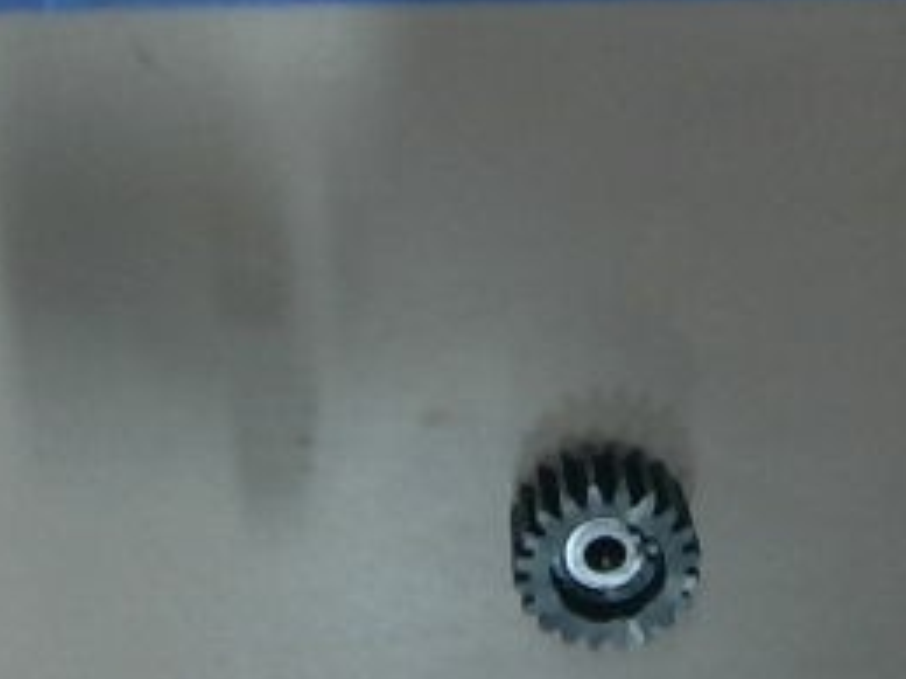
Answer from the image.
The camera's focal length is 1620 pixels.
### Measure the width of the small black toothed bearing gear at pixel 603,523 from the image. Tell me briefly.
I'd estimate 22 mm.

